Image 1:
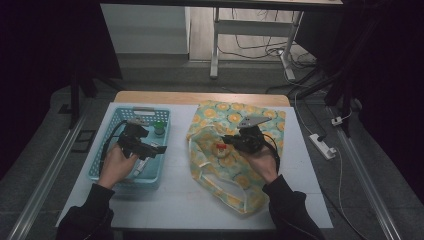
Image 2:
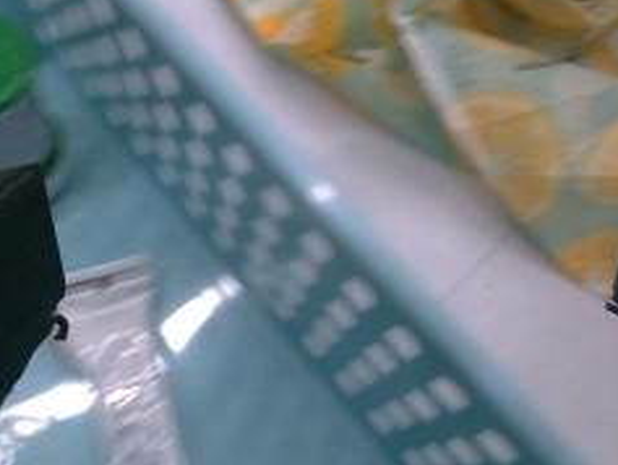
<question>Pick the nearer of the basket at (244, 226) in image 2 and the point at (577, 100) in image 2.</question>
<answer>basket at (244, 226) in image 2</answer>
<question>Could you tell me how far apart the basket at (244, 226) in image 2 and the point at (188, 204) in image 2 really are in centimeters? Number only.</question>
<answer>3.4</answer>
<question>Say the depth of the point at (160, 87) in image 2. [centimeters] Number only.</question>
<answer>15.3</answer>
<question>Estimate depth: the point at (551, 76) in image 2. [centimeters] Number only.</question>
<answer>20.8</answer>
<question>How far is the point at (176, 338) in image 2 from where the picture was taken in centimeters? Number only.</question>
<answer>18.8</answer>
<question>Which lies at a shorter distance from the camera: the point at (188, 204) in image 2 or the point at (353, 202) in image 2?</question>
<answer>point at (188, 204) in image 2</answer>
